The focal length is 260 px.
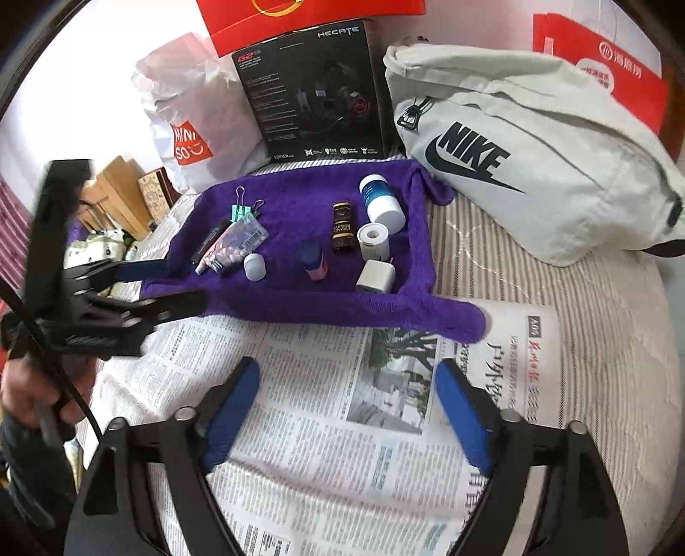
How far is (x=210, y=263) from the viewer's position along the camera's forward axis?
27.2 centimetres

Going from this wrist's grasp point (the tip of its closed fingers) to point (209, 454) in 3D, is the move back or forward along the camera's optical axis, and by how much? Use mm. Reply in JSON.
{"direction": "back", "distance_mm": 67}

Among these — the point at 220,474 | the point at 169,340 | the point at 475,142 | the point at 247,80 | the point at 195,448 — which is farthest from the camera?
the point at 247,80

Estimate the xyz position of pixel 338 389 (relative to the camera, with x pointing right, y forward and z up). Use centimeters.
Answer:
(-0.8, 20.4, -8.0)

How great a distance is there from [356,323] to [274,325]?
0.08 meters

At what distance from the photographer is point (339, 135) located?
0.36 meters

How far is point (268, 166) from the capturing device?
17.22 inches

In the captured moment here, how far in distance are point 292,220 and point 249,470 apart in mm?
282

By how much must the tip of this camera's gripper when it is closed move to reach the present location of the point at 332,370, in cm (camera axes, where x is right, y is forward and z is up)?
(-1.4, 8.5, -3.0)

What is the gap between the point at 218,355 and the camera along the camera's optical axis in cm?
24.1

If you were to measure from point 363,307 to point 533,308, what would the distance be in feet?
0.51

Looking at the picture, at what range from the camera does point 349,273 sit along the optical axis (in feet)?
0.85

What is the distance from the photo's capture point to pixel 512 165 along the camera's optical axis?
194 mm

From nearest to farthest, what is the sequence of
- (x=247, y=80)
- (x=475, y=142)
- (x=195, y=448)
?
(x=195, y=448) < (x=475, y=142) < (x=247, y=80)

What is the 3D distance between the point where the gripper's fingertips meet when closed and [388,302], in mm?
80

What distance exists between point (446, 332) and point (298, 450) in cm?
15.4

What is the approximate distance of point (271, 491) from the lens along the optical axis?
152 mm

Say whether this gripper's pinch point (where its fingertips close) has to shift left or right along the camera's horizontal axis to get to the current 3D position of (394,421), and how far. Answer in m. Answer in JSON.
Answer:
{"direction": "right", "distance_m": 0.034}

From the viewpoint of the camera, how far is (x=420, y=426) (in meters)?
0.17

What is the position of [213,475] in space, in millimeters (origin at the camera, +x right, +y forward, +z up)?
(-115, 162, -158)

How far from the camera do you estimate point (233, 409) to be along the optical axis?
85 millimetres

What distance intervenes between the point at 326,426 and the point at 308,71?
424 millimetres

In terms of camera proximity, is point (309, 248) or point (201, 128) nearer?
point (309, 248)

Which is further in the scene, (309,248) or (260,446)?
(309,248)

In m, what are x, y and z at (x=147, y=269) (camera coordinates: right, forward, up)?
(-0.203, 0.210, 0.022)

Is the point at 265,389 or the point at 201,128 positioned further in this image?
the point at 201,128
